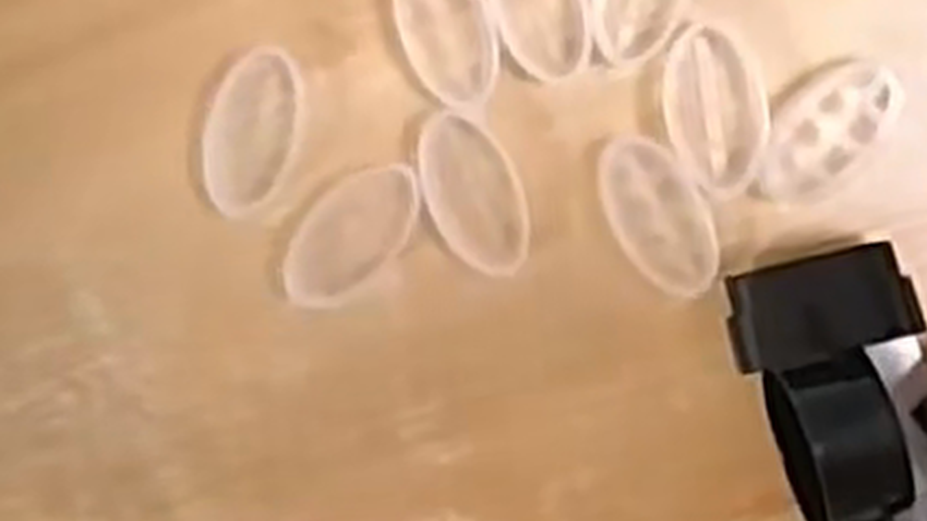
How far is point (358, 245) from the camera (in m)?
0.29
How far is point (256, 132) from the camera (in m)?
0.29
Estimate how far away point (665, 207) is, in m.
0.28
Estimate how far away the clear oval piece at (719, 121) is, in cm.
28.2
